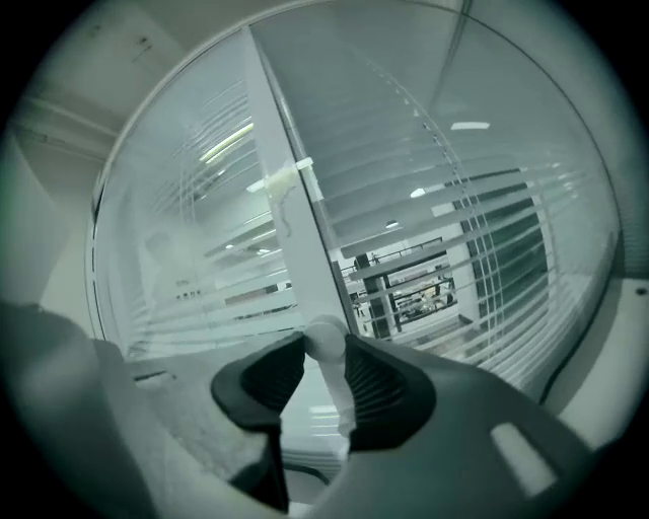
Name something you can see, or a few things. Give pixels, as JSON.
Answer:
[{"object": "slats", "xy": [487, 254]}]

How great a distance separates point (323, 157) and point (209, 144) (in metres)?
0.207

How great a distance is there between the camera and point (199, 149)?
0.179m

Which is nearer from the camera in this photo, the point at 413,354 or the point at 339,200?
the point at 413,354

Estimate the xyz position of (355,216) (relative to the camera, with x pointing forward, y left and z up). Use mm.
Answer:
(133, -27, 37)

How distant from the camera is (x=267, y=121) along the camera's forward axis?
0.437ft

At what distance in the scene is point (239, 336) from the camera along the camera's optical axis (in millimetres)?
154

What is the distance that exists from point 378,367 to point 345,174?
0.152 meters

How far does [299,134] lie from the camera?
141mm

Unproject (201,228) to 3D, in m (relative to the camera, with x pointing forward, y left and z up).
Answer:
(0.174, 0.169, 0.040)

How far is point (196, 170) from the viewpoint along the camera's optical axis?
0.178 m

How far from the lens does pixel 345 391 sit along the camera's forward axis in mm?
108

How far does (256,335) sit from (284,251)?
103mm

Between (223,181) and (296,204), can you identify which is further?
(223,181)

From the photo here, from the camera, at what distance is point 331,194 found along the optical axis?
5.37 inches

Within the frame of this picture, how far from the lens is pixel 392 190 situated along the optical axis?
129 millimetres

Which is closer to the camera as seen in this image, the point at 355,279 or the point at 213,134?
the point at 355,279

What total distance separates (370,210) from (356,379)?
136mm
